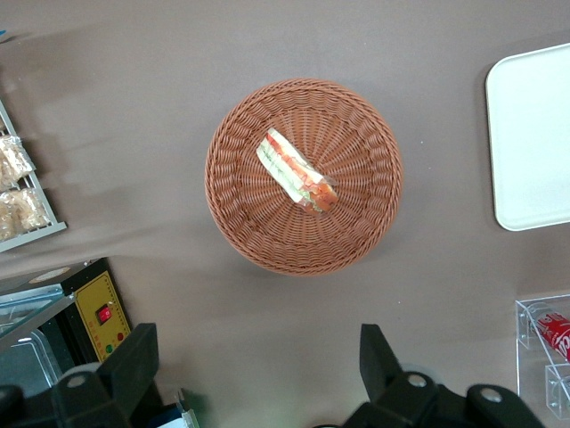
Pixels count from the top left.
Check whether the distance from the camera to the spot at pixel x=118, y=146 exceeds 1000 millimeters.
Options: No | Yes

No

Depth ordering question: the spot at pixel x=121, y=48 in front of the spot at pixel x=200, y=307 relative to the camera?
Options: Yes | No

Yes

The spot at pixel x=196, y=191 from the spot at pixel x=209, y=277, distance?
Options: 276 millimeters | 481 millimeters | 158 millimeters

158 millimeters

